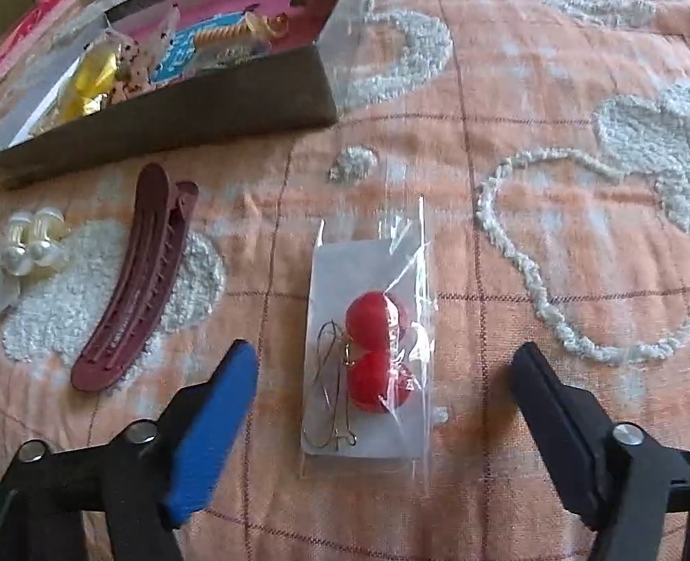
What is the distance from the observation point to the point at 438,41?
0.191 m

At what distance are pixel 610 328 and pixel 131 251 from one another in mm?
194

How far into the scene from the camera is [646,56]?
157 mm

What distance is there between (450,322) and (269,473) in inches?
2.98

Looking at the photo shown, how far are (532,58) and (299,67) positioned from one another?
0.115m

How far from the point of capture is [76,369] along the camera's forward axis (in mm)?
152

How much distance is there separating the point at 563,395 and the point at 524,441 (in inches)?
1.26

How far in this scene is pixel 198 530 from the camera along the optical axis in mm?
121

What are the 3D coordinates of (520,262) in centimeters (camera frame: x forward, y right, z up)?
(13.0, 5.8, 0.5)

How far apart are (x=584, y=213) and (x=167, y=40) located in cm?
26.7

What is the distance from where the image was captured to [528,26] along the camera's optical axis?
0.183 meters

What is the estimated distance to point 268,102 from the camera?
17.2 cm

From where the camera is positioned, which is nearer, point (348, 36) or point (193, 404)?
point (193, 404)

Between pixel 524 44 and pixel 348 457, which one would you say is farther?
pixel 524 44

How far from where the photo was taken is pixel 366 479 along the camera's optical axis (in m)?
0.115

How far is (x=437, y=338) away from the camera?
0.417 feet

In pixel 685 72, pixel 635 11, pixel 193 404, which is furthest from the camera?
pixel 635 11

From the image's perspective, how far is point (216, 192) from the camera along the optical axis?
0.184 metres

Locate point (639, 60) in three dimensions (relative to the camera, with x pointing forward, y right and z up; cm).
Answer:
(15.6, 15.4, 11.3)

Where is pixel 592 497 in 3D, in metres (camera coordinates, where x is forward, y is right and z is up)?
(0.058, 0.043, -0.041)

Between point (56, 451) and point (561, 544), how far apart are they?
198 millimetres

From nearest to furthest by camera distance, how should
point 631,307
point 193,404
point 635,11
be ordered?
point 193,404, point 631,307, point 635,11
